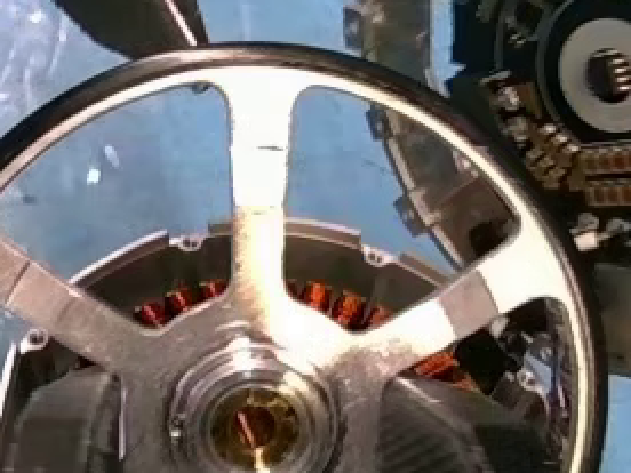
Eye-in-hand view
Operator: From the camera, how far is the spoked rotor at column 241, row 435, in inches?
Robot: Roughly 4 inches.
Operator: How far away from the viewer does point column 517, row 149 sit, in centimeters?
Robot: 14 centimeters or so.
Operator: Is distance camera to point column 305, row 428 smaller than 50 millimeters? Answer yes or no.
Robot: No.
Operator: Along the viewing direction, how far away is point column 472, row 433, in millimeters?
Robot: Roughly 82 millimeters.
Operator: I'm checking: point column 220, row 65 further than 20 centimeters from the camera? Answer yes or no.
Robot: No.
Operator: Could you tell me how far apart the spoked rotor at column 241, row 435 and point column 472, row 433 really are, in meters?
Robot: My estimate is 0.03 meters.
